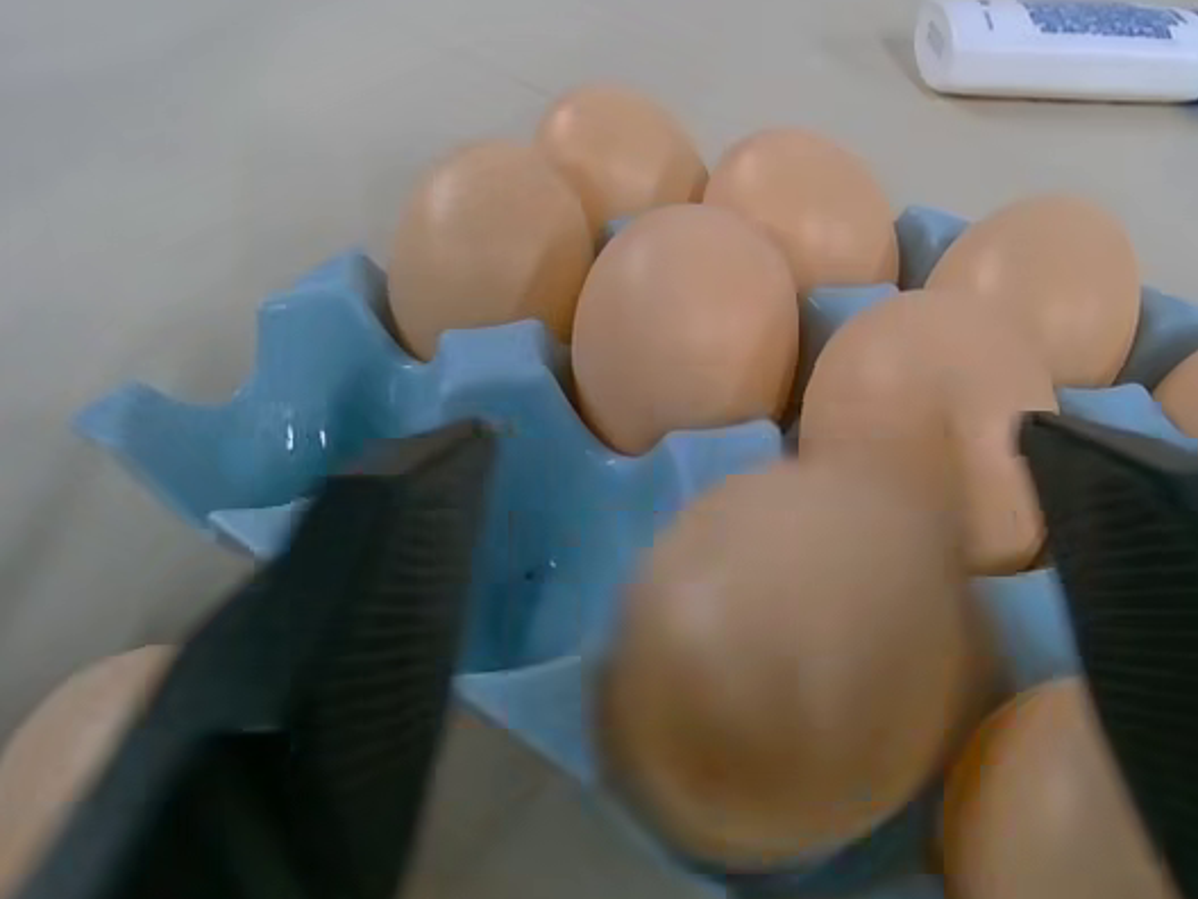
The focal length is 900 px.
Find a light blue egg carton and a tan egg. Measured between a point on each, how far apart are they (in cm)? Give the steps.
Light blue egg carton: at (334, 412), depth ≈ 17.7 cm
Tan egg: at (788, 180), depth ≈ 21.2 cm
Difference in the image plane ≈ 10.7 cm
Depth difference = 21.2 - 17.7 = 3.5 cm
Distance = √(difference in the image plane² + depth difference²) = √(10.7² + 3.5²) = 11.3 cm
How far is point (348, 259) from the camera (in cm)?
18.9
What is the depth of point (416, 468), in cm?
8.0
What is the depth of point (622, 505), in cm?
15.5
